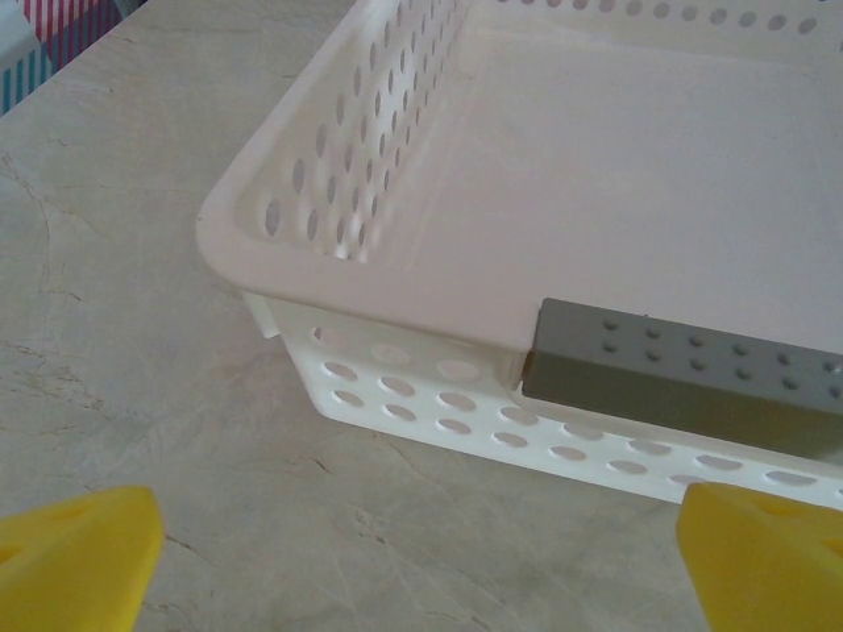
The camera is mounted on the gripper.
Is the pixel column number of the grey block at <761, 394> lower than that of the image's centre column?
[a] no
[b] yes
a
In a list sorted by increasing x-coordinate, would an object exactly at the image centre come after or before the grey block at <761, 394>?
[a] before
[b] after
a
